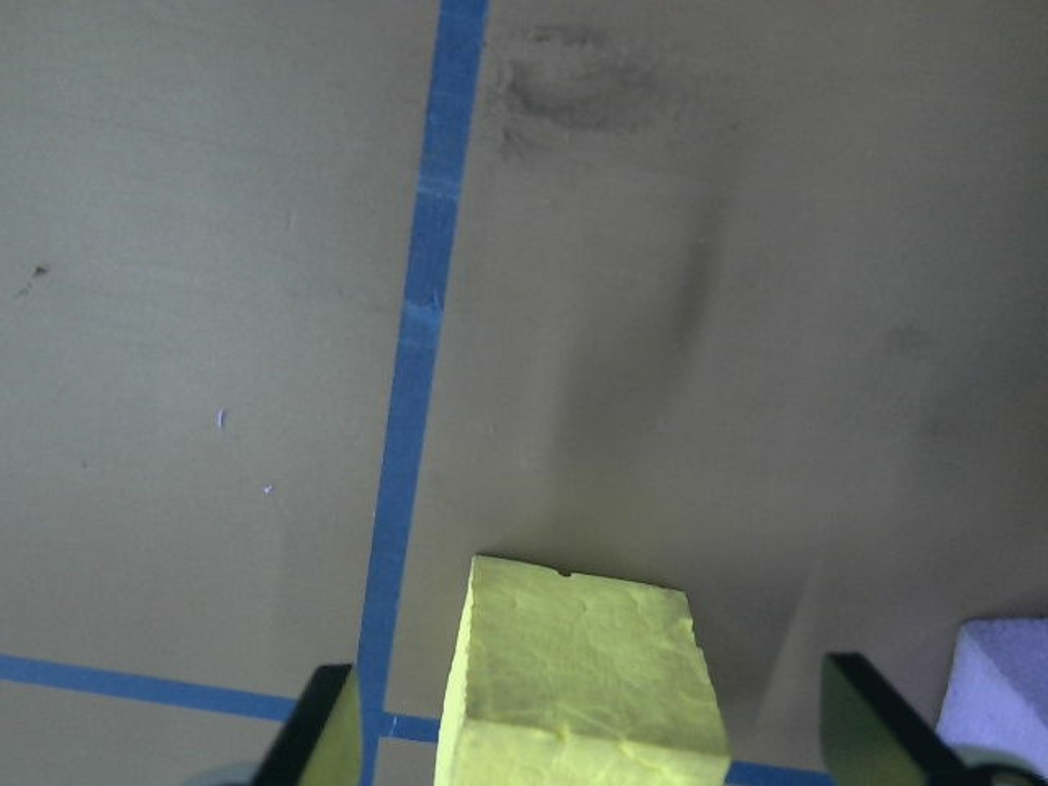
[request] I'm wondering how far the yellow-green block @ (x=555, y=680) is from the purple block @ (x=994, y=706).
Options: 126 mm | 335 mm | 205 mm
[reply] 126 mm
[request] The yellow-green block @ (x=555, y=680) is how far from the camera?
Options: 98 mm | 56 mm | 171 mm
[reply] 171 mm
